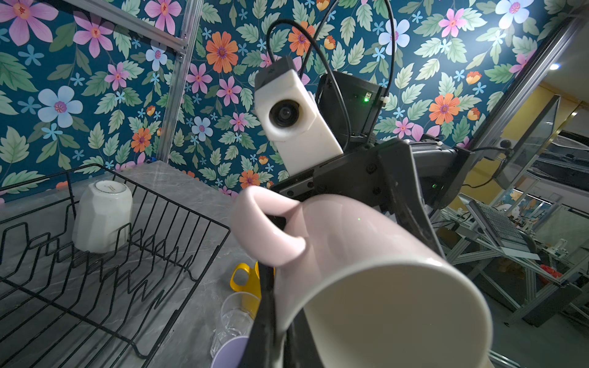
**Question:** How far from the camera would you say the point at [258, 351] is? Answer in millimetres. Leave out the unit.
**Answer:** 62

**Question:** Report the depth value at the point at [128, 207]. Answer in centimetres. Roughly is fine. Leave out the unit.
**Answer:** 39

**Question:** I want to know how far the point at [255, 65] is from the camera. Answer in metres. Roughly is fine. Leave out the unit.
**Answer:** 0.71

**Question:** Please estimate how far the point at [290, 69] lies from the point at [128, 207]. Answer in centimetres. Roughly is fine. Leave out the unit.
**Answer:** 41

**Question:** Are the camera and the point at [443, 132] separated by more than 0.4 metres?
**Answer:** yep

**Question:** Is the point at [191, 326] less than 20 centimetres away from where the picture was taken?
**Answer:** nope

